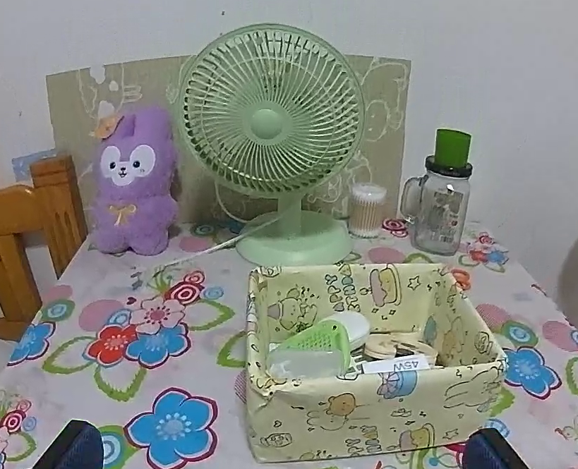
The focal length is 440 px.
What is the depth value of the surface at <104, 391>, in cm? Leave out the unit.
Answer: 38.6
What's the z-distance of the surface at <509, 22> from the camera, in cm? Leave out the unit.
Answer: 64.1
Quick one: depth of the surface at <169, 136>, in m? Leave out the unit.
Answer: 0.650
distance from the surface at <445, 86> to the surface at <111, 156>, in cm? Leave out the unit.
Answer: 55.8
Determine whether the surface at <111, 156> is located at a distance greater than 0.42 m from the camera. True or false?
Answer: true
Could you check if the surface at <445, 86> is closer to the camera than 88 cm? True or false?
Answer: true
